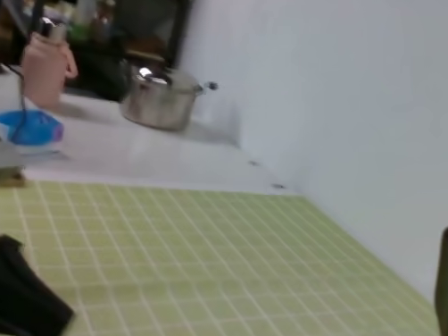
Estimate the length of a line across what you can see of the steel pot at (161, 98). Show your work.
Actual size ≈ 17.8 cm
Opposite edges: (158, 128), (178, 69)
Size in the image = sqrt((178 - 158)^2 + (128 - 69)^2) = 62 px
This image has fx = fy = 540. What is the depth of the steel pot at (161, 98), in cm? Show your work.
Depth = focal length * actual size / size in the image = 540 * 17.8 / 62 = 155.0 cm
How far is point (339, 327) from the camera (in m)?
0.781
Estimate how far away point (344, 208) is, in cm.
117.3
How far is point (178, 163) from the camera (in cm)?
124.6
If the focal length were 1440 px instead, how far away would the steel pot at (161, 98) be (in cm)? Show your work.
Depth = focal length * actual size / size in the image = 1440 * 17.8 / 62 = 413.4 cm
